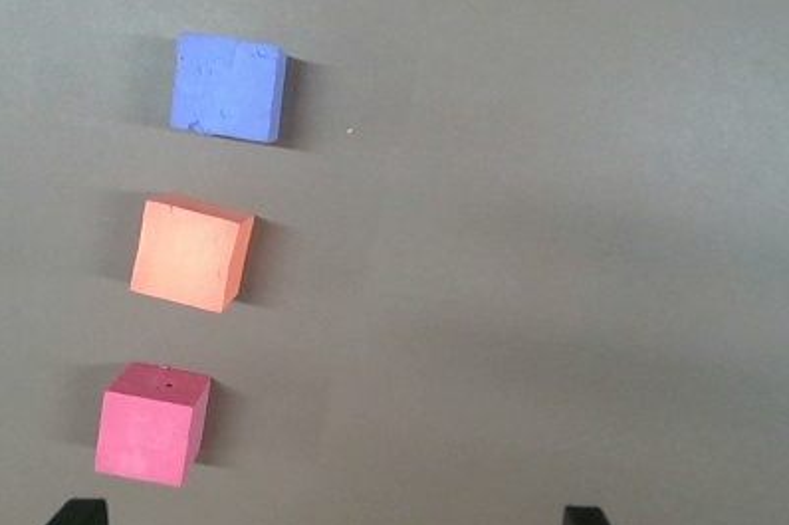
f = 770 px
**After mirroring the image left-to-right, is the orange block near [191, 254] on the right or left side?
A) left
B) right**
B

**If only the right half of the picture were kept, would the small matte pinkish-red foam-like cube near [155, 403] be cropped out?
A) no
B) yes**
B

